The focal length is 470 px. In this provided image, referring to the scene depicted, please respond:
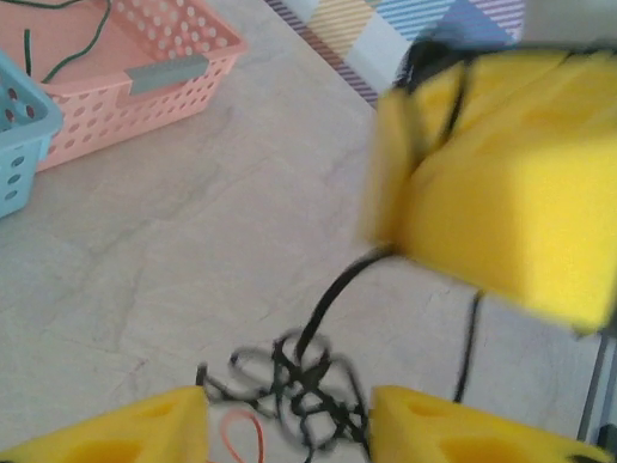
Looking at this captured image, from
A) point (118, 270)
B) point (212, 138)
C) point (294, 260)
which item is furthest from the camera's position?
point (212, 138)

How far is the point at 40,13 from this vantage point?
16.34 inches

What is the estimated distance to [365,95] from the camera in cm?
74.1

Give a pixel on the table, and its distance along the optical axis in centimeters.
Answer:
(126,256), 31.3 centimeters

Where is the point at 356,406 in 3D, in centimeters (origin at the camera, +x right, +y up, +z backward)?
(3.4, -12.5, -33.6)

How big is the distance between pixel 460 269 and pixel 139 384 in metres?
0.245

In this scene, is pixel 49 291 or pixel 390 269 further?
pixel 390 269

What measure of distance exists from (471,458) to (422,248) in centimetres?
3.4

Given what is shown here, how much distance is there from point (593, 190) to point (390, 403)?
46mm

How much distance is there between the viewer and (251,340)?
325 mm

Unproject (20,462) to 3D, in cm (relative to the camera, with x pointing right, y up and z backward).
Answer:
(-4.0, -3.2, -6.2)

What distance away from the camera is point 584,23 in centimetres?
12.4

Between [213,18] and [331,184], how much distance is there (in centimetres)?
19.4

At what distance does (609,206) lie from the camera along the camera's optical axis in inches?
2.73

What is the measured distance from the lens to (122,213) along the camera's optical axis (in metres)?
0.334

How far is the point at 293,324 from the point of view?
13.88 inches

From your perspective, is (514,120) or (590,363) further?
(590,363)

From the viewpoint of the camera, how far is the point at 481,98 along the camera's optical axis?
9.0cm
